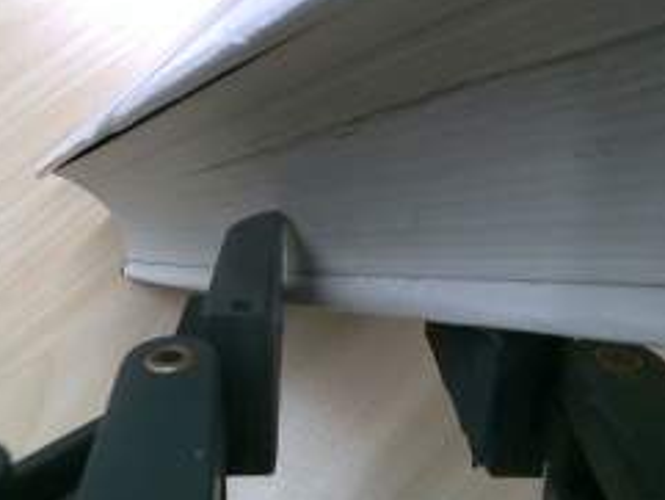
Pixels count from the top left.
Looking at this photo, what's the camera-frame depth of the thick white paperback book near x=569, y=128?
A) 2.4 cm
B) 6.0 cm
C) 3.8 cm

B)

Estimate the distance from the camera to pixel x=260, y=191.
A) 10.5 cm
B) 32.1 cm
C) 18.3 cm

A)

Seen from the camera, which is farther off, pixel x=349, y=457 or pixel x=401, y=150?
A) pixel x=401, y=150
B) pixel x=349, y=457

B)

